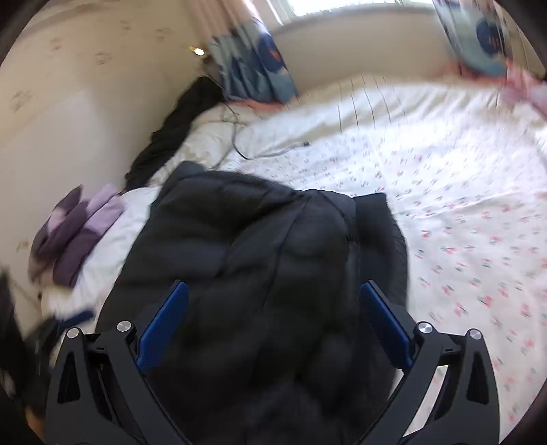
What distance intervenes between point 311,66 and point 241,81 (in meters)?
0.355

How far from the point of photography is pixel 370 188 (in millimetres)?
331

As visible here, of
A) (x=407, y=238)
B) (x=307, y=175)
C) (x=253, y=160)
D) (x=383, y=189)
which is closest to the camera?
(x=407, y=238)

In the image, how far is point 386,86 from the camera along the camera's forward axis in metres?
0.561

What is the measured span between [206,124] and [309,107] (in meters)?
0.441

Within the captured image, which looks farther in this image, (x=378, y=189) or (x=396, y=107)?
(x=396, y=107)

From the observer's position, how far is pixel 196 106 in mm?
876

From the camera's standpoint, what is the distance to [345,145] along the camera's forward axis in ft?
1.587

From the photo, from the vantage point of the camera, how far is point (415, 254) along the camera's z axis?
21.8 cm

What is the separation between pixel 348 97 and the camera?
2.029 ft

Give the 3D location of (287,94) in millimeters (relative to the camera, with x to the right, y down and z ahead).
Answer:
(71, -606, 853)

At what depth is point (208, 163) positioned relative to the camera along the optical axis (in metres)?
0.734

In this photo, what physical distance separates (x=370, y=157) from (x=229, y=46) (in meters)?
0.872

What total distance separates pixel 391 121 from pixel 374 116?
0.204 ft

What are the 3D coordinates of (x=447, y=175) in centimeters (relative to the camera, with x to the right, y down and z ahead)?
(30.5, -8.5, 26.4)

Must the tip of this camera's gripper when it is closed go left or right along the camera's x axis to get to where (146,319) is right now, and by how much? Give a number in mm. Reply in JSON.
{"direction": "left", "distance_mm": 54}

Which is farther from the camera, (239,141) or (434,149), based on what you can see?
(239,141)

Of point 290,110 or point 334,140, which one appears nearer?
point 334,140

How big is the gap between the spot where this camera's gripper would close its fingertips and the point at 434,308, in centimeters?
18.4

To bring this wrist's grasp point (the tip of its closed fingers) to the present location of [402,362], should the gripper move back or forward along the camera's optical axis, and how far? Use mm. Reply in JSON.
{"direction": "back", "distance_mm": 74}

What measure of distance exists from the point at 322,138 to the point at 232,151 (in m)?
0.345

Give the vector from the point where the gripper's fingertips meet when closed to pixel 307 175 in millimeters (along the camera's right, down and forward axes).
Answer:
(80, -146, 332)

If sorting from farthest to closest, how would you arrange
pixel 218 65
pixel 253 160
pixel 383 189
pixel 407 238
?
pixel 218 65 > pixel 253 160 > pixel 383 189 > pixel 407 238

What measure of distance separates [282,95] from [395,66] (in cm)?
59.4

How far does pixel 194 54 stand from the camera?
0.863 meters

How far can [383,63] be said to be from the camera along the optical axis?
67.4 centimetres

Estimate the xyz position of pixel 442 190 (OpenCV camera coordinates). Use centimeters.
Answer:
(27.4, -5.4, 25.2)
